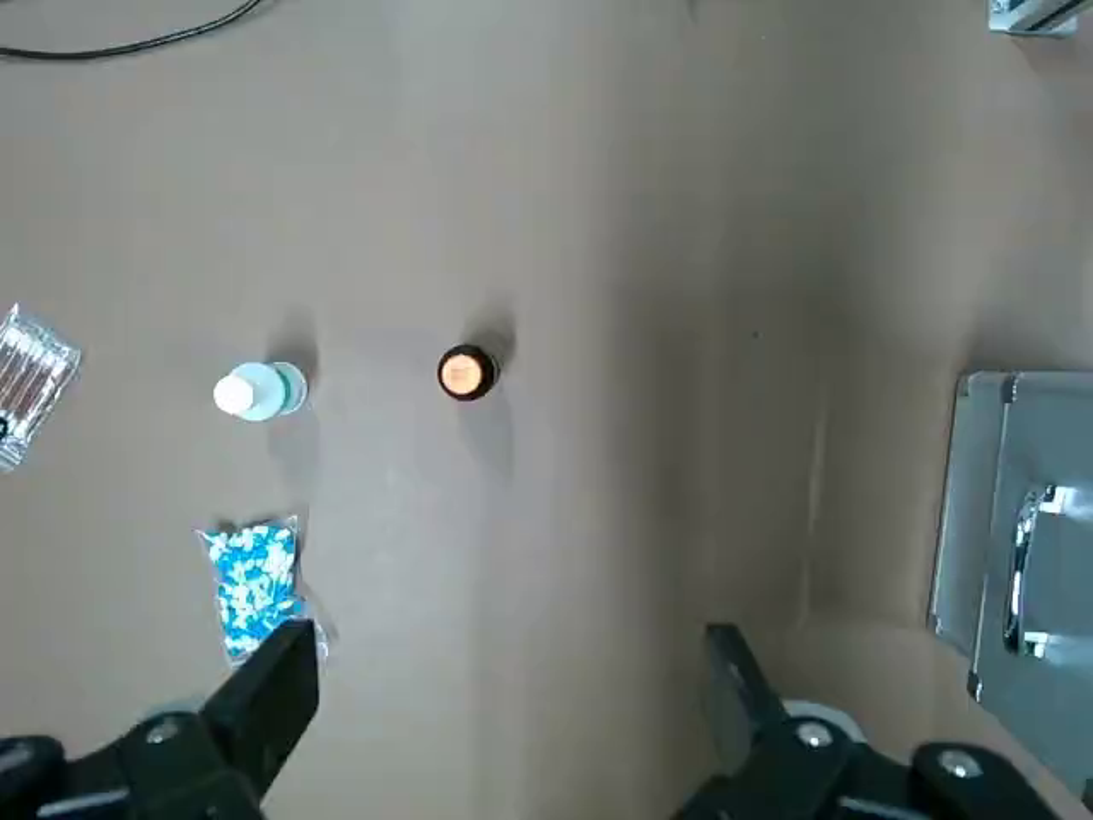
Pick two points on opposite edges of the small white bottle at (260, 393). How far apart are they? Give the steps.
Actual size ≈ 4.6 cm
Endpoints: (260, 363), (260, 421)
Size in pixels = 421 − 363 = 58 px
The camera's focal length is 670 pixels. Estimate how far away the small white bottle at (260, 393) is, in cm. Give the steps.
Depth = focal length × actual size ÷ size in pixels = 670 × 4.6 ÷ 58 = 53.1 cm
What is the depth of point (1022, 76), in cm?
58.0
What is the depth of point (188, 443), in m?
0.589
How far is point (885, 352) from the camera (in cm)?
60.0
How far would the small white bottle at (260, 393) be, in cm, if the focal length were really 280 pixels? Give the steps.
Depth = focal length × actual size ÷ size in pixels = 280 × 4.6 ÷ 58 = 22.2 cm
